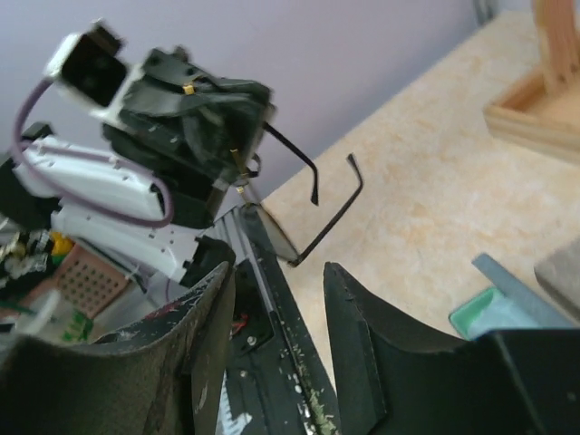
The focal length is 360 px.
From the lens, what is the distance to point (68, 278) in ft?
2.77

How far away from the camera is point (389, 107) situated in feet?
2.56

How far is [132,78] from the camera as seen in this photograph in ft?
0.88

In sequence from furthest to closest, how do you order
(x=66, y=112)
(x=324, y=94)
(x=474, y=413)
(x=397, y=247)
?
(x=324, y=94), (x=66, y=112), (x=397, y=247), (x=474, y=413)

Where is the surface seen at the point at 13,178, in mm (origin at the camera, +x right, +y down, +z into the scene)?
(-326, -50, 414)

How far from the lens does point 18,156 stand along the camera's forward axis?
0.40 metres

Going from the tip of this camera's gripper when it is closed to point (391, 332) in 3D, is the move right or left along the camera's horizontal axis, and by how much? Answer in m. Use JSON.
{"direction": "right", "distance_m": 0.026}

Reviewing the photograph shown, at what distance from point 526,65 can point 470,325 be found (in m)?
0.49

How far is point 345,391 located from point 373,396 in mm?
32

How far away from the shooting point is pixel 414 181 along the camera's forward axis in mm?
593

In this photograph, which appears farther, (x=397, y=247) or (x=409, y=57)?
(x=409, y=57)

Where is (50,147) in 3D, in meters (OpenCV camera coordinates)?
(-0.280, -0.086, 0.410)

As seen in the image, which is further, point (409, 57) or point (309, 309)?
point (409, 57)

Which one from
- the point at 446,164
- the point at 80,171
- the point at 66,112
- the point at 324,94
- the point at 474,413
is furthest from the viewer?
the point at 324,94

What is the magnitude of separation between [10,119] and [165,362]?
0.81 meters

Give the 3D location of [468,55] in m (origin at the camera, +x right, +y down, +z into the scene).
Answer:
(0.374, -0.345, 0.735)

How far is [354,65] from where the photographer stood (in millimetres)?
784

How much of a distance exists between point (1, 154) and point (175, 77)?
0.30 metres

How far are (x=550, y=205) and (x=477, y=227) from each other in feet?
0.28

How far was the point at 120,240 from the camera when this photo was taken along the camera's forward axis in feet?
1.64

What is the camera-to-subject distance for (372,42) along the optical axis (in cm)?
76.8

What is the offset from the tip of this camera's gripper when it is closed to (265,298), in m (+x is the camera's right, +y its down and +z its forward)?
(-0.037, 0.114, 0.463)

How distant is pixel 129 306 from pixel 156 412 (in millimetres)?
901

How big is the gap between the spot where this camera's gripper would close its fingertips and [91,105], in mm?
214

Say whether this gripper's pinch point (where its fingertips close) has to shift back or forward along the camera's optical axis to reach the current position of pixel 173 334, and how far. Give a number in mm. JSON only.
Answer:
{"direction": "back", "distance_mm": 74}

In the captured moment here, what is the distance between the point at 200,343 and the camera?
0.282 ft

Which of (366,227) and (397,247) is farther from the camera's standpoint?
(366,227)
